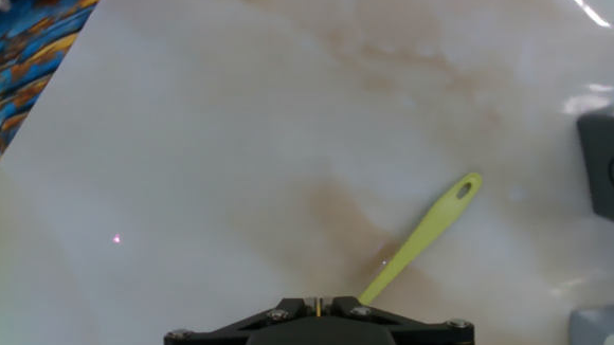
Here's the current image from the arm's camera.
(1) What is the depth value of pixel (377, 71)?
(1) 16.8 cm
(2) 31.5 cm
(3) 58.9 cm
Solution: (2)
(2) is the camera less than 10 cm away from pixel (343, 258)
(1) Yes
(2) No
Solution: (2)
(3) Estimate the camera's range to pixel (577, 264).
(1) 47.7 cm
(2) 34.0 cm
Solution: (2)
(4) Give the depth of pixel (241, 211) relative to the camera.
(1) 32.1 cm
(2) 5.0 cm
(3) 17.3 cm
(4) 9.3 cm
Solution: (1)
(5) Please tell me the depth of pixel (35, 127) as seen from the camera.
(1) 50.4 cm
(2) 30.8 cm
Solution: (2)
